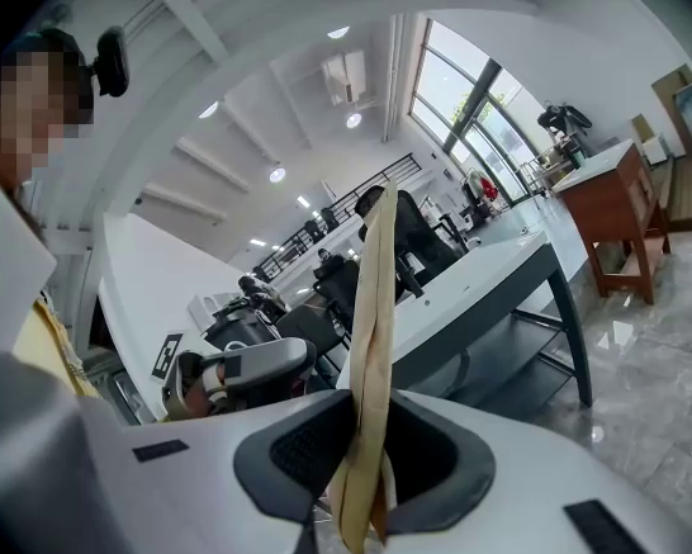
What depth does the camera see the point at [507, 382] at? About 42.6 cm.
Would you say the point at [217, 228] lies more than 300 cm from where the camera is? Yes.
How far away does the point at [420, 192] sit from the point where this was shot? About 564.8 cm.
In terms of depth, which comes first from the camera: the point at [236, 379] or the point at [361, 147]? The point at [236, 379].
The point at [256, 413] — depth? About 6.6 cm.
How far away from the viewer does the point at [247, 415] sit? About 6.4 cm.
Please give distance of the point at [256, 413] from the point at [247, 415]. About 0.4 cm.
